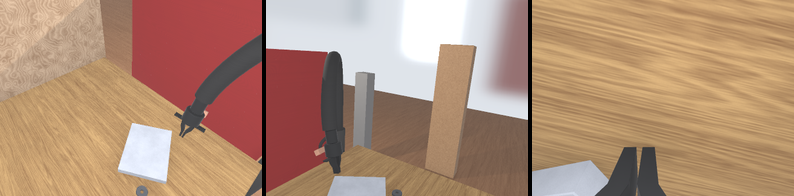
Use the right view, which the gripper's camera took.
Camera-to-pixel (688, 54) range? about 0.067 meters
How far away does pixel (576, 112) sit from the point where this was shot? about 0.089 meters
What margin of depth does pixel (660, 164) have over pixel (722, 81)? about 0.035 meters
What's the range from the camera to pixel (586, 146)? about 0.105 meters
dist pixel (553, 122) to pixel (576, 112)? about 0.018 meters
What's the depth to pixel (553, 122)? about 0.095 meters
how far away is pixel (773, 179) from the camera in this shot about 0.106 meters
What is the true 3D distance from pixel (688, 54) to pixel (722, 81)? about 0.019 meters
